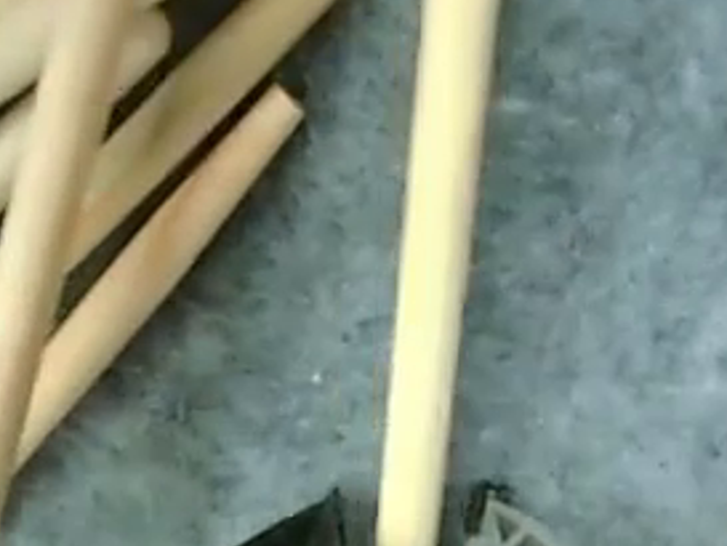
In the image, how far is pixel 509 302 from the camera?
0.109 meters

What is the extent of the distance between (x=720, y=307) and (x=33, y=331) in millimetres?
60

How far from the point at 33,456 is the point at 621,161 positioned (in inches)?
2.51

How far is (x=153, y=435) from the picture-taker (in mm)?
117

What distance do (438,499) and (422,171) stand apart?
3.2 centimetres

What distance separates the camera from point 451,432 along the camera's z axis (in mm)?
114

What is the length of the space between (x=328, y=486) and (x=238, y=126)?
37 mm

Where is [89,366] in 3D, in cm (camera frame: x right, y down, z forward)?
(-2.5, 0.9, 11.1)

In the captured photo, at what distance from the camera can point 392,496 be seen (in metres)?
0.109

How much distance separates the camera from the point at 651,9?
0.100 meters

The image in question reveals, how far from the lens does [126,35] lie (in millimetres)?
98

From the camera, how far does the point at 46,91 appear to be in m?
0.097

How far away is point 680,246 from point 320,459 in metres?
0.040

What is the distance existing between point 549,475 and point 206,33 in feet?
0.170

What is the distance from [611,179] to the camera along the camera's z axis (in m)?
0.105

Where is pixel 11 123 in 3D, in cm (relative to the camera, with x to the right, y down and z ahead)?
(-3.0, -1.3, 10.5)

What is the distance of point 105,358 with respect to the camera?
0.111 meters

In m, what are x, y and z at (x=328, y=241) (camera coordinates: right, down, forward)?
(-0.003, -0.003, 0.109)
